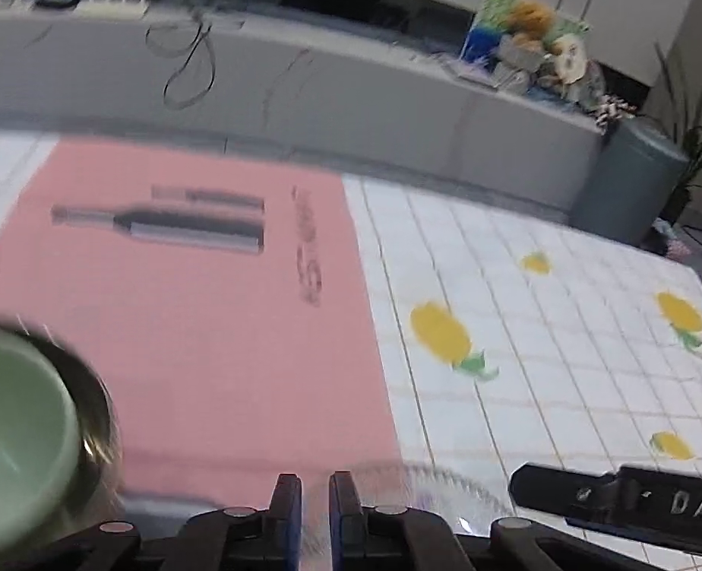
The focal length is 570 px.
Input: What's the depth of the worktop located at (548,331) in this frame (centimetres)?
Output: ~46.4cm
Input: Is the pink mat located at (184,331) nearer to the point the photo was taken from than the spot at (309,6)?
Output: Yes
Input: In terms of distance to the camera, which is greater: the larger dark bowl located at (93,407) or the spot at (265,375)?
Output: The spot at (265,375)
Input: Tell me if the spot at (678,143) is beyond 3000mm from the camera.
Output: No
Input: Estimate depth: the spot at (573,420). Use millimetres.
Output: ~384mm
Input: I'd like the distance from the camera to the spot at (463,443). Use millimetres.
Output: ~339mm
